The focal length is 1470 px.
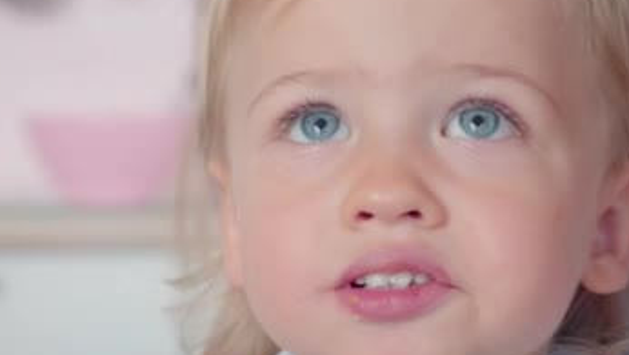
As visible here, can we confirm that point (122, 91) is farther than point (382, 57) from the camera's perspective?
Yes

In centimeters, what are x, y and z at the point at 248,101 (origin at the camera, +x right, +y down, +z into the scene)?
(-4, -4, 82)

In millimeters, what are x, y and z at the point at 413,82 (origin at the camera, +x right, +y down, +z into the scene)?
(50, -48, 743)

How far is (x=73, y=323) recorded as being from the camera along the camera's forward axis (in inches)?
79.5

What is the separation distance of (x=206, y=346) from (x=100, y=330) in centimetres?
104

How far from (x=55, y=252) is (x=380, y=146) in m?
1.32

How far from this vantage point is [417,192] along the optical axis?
0.72 meters

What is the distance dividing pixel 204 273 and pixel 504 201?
0.34 meters

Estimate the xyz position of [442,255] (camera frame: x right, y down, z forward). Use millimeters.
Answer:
(62, 38, 717)

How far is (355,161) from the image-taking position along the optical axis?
748 millimetres

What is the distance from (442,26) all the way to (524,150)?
0.25 ft

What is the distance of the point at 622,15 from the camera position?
798 mm

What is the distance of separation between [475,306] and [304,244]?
92mm

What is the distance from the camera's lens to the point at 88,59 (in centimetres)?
257

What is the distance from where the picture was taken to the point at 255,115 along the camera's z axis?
31.8 inches

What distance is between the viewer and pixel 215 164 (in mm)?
885

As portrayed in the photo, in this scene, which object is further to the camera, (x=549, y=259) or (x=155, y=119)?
(x=155, y=119)

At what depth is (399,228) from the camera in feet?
2.35

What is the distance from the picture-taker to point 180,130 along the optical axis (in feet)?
8.03

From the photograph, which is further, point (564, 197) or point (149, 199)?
point (149, 199)

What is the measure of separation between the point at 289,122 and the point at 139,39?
1803mm
